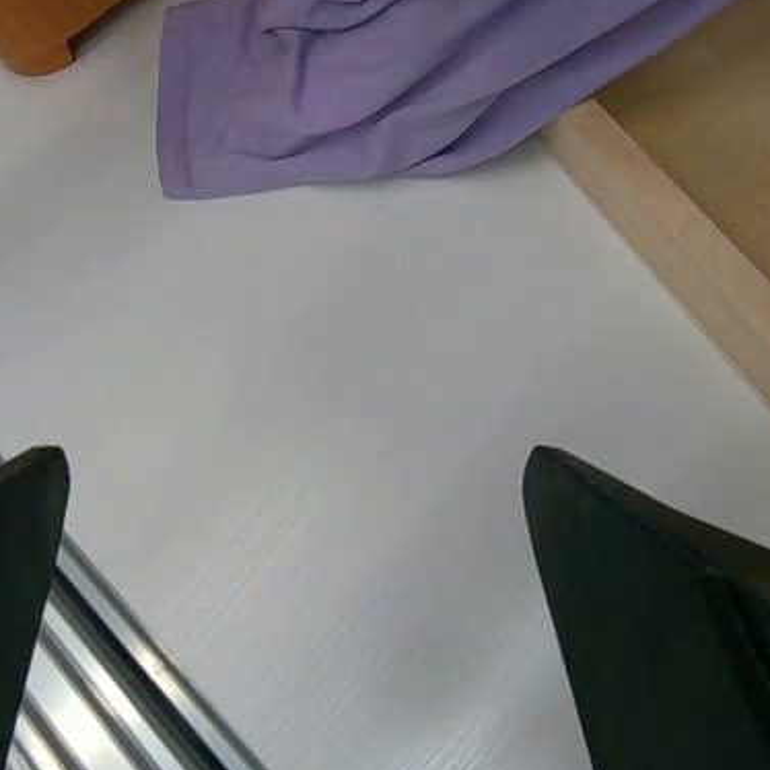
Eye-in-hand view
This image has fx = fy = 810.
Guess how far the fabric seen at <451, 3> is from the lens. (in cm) 39.1 cm.
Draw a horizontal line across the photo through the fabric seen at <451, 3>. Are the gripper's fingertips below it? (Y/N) Y.
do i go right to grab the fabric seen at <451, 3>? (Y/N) Y.
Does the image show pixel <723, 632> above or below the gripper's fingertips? Below.
